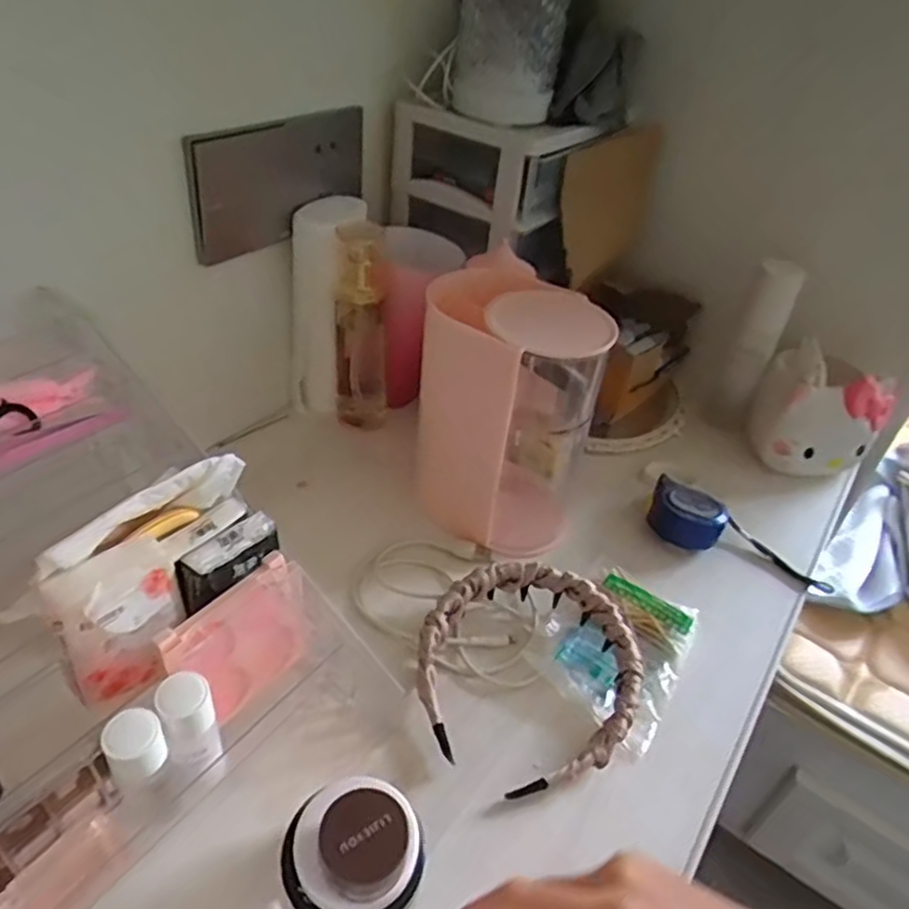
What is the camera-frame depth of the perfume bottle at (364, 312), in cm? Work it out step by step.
Edges: (359, 221), (361, 427)
Actual span across the view: about 17.6 cm
Span in the image = sqrt((361 - 359)^2 + (427 - 221)^2) = 206 px
Focal length: about 690 px
Depth = focal length * actual span / span in the image = 690 * 17.6 / 206 = 59.0 cm
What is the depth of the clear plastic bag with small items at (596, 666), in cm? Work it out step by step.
Edges: (695, 609), (622, 748)
Actual span across the view: about 10.6 cm
Span in the image = sqrt((695 - 622)^2 + (748 - 609)^2) = 157 px
Depth = focal length * actual span / span in the image = 690 * 10.6 / 157 = 46.6 cm
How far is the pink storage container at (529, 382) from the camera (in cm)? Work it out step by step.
Edges: (534, 271), (456, 537)
Actual span across the view: about 20.3 cm
Span in the image = sqrt((534 - 456)^2 + (537 - 271)^2) = 277 px
Depth = focal length * actual span / span in the image = 690 * 20.3 / 277 = 50.6 cm
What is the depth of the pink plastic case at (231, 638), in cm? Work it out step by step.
Edges: (168, 675), (296, 567)
Actual span across the view: about 8.7 cm
Span in the image = sqrt((296 - 168)^2 + (675 - 567)^2) = 167 px
Depth = focal length * actual span / span in the image = 690 * 8.7 / 167 = 35.9 cm
